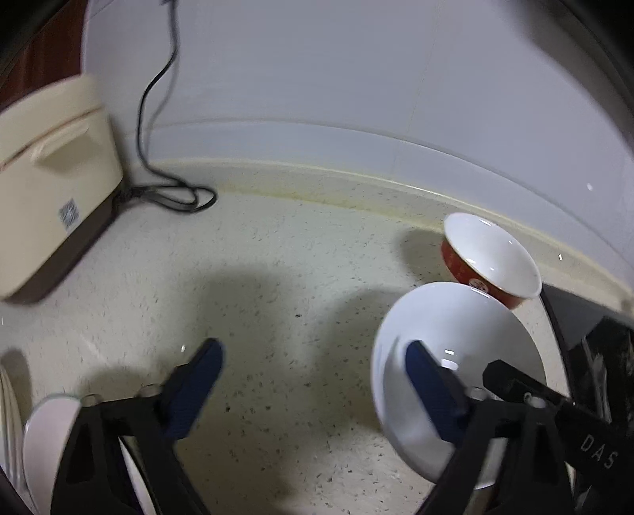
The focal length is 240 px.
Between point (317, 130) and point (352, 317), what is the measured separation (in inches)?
7.63

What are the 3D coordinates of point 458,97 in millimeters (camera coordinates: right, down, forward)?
(146, -176, 167)

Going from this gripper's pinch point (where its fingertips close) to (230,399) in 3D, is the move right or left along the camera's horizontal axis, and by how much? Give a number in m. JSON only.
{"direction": "left", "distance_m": 0.047}

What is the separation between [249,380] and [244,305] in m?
0.057

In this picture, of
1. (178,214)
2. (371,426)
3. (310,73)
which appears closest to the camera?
(371,426)

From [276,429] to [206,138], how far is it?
0.310 meters

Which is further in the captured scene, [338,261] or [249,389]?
[338,261]

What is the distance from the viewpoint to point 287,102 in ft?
0.694

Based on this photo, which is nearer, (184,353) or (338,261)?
(184,353)

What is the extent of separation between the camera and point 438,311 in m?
0.129

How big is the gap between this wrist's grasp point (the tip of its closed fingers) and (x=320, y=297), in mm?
51

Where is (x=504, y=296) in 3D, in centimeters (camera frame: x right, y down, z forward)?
(12.0, 1.6, 11.9)

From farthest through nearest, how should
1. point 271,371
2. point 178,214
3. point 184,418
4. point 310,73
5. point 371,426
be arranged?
point 178,214 > point 310,73 > point 271,371 > point 371,426 > point 184,418

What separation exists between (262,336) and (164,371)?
2.80 inches

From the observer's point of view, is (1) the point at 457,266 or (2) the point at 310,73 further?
(2) the point at 310,73

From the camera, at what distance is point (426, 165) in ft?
0.750

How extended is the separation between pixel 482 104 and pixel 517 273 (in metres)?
0.175

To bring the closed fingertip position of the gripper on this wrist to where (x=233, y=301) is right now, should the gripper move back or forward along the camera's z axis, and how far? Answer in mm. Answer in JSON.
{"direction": "forward", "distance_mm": 40}

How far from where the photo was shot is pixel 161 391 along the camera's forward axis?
0.065 meters

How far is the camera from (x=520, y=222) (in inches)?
9.17

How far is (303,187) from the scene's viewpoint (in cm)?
26.8

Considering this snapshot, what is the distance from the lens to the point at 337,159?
248mm

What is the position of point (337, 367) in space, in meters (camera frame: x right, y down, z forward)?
(0.014, 0.059, 0.142)

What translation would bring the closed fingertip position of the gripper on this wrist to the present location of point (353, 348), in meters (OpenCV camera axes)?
(0.026, 0.015, 0.022)

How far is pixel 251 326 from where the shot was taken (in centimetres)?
15.7

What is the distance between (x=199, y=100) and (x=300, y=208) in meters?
0.189

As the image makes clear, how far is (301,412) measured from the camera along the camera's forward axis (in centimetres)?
12.0
